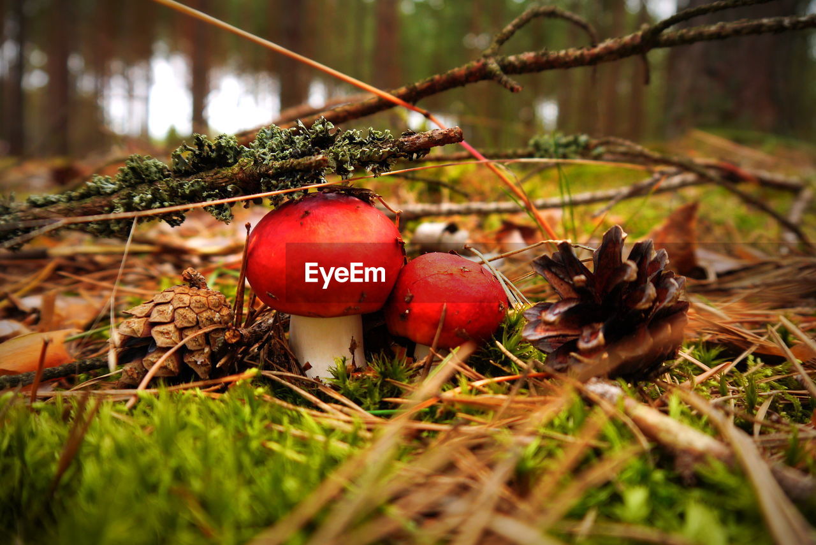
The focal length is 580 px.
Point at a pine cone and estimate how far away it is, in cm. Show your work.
Position in the image: (609, 310)
Endpoints: (528, 320), (686, 302)
Apparent span = √((686 - 528)² + (320 - 302)²) = 159 px
Real span ≈ 4.9 cm
Distance from the camera = focal length · real span / apparent span = 580 · 4.9 / 159 = 17.9 cm
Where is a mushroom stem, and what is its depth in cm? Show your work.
Position in the image: (326, 341)
Endpoints: (289, 343), (361, 341)
Apparent span = √((361 - 289)² + (343 - 341)²) = 72 px
Real span ≈ 2.5 cm
Distance from the camera = focal length · real span / apparent span = 580 · 2.5 / 72 = 20.1 cm
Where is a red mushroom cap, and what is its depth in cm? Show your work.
Position in the image: (328, 250)
Endpoints: (247, 261), (403, 251)
Apparent span = √((403 - 247)² + (261 - 251)²) = 156 px
Real span ≈ 4.9 cm
Distance from the camera = focal length · real span / apparent span = 580 · 4.9 / 156 = 18.2 cm
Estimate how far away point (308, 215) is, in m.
0.18
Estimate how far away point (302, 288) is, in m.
0.18
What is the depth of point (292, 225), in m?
0.18
